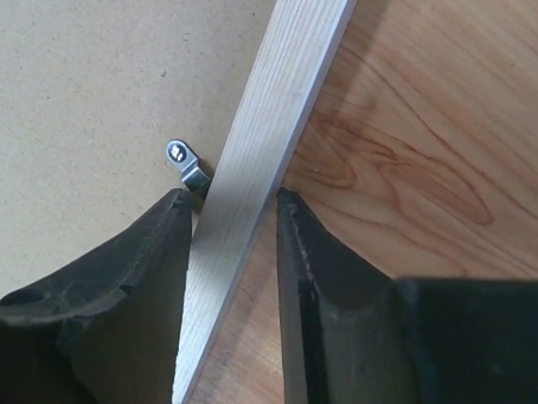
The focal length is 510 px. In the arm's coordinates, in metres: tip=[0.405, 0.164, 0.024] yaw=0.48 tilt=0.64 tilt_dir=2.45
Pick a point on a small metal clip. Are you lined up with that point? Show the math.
Small metal clip: at (181, 155)
Where the gripper would land, going straight down: (228, 203)
Gap right in the image: about -0.015 m
Gap up in the image: about 0.012 m
Image right, in the arm's axes = (cos(yaw), sin(yaw)) = (cos(0.48), sin(0.48)) = (0.887, 0.462)
Image up, in the arm's axes = (-sin(yaw), cos(yaw)) = (-0.462, 0.887)
Move = gap right * image right + gap up * image up = -0.015 * (0.887, 0.462) + 0.012 * (-0.462, 0.887) = (-0.019, 0.004) m
New position = tip + move = (0.405, 0.164) + (-0.019, 0.004) = (0.386, 0.168) m
Length of the move = sqrt((-0.019)^2 + 0.004^2) = 0.019 m
Lined up (within 0.02 m)? 0.019 < 0.02, so yes
